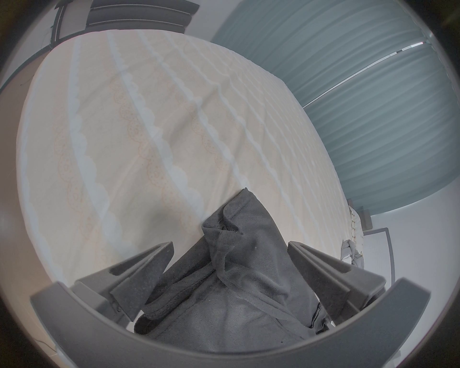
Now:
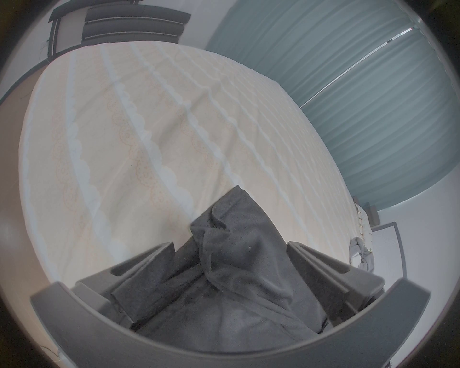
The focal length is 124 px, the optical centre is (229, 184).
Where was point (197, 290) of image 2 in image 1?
[207, 288]
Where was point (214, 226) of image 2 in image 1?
[225, 227]
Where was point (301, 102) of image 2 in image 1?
[304, 102]
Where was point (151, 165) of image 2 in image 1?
[162, 164]
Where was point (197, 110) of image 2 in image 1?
[207, 108]
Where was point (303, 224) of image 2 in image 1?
[301, 225]
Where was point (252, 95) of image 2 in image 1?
[259, 94]
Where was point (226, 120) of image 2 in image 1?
[235, 120]
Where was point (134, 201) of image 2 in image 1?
[146, 202]
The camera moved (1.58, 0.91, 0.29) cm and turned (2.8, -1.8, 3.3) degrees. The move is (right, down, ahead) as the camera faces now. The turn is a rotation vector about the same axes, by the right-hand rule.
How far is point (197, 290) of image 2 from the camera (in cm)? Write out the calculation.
In image 1: (207, 288)
Lens distortion: too large to triangulate
Depth: about 8.4 cm
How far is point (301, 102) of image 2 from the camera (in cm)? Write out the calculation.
In image 1: (304, 102)
Lens distortion: too large to triangulate
Depth: about 105.8 cm
